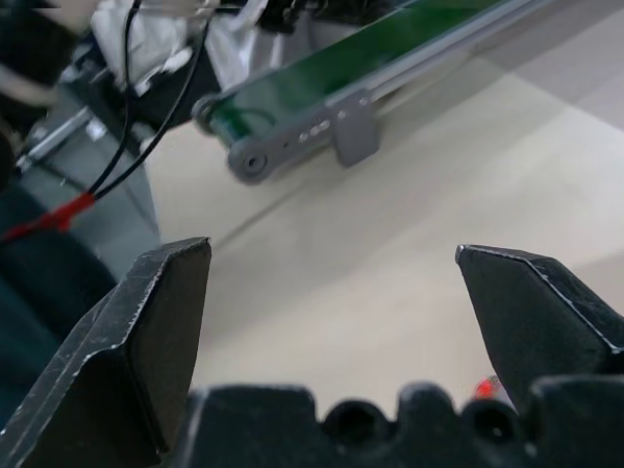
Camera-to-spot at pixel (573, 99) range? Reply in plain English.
From the viewpoint of this photo, the spot at pixel (573, 99) is 14.0 inches away.
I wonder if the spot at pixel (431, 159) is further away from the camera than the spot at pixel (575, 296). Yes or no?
Yes.
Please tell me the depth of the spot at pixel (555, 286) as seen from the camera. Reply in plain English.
In this image, the depth of the spot at pixel (555, 286) is roughly 2.8 inches.
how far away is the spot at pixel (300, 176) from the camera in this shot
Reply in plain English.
Along the camera's viewing axis, the spot at pixel (300, 176) is 15.0 inches out.
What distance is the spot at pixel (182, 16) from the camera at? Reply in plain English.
The camera's distance to the spot at pixel (182, 16) comes out to 12.4 inches.
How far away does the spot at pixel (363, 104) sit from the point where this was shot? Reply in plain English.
The distance between the lens and the spot at pixel (363, 104) is 13.0 inches.
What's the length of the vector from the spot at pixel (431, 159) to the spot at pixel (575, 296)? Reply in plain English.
The vector from the spot at pixel (431, 159) to the spot at pixel (575, 296) has a length of 11.8 inches.
